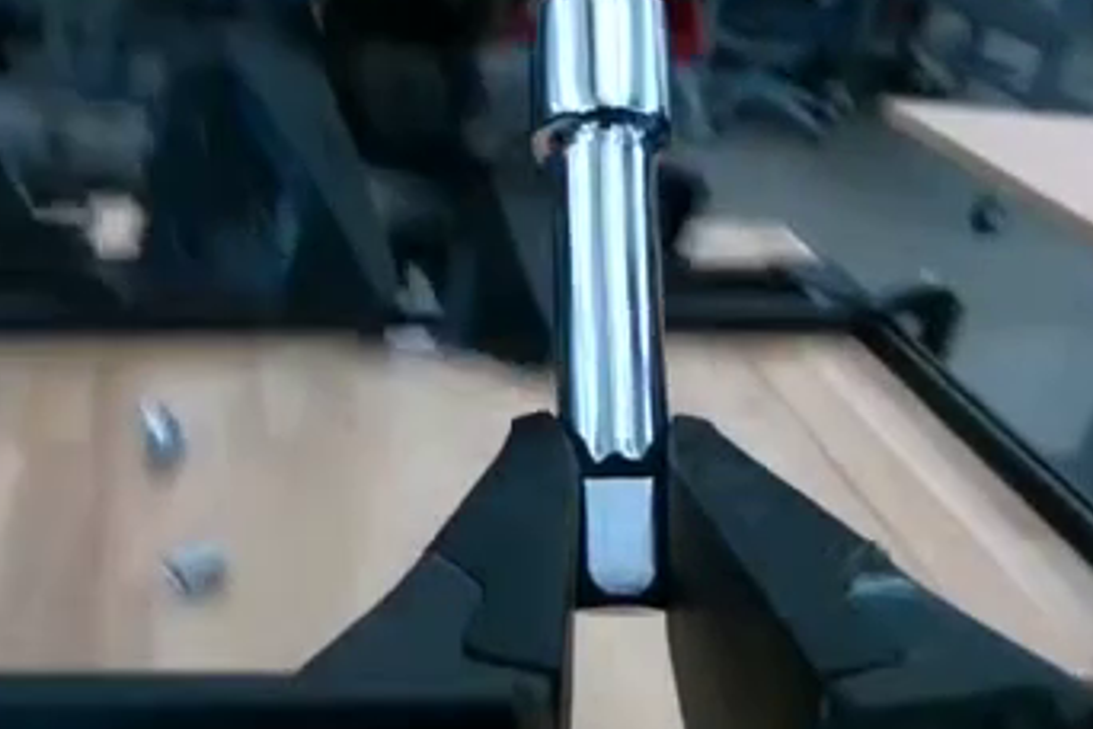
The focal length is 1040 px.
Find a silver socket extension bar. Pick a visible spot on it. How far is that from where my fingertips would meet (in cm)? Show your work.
Where the fingertips would meet: at (617, 454), depth ≈ 10.9 cm
Silver socket extension bar: at (599, 91), depth ≈ 11.0 cm
Ahead = object depth - fingertip depth = 11.0 - 10.9 = 0.1 cm
Right of the fingertips ≈ -0.2 cm
Down from the fingertips ≈ -3.9 cm
Total distance = sqrt(ahead^2 + right^2 + down^2) = sqrt(0.1^2 + (-0.2)^2 + (-3.9)^2) = 3.9 cm
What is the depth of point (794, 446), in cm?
58.8
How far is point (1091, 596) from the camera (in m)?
0.504
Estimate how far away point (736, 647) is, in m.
0.073
